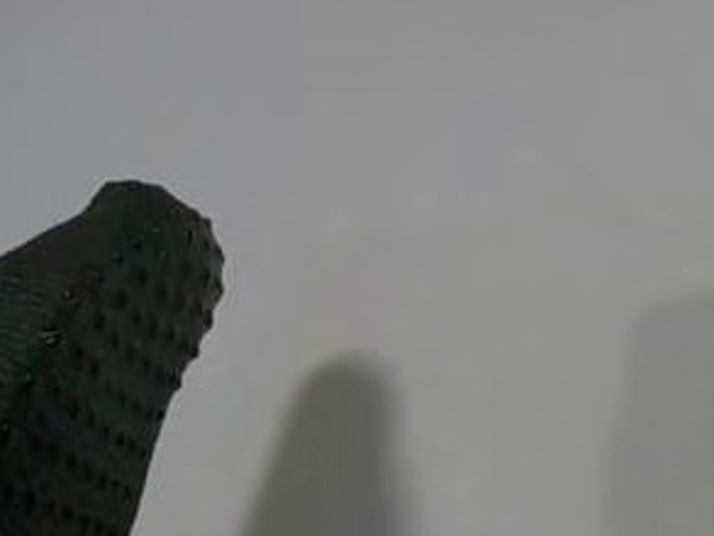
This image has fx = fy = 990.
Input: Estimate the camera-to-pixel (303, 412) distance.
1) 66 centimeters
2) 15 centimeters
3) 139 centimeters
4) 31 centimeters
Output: 2) 15 centimeters
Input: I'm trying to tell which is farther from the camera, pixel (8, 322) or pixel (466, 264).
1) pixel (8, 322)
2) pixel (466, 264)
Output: 2) pixel (466, 264)
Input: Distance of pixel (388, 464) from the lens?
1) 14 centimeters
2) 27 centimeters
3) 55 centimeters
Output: 1) 14 centimeters
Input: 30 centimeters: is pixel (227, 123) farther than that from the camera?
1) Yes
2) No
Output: 2) No
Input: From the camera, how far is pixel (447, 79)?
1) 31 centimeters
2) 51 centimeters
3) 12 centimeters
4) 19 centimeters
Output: 4) 19 centimeters
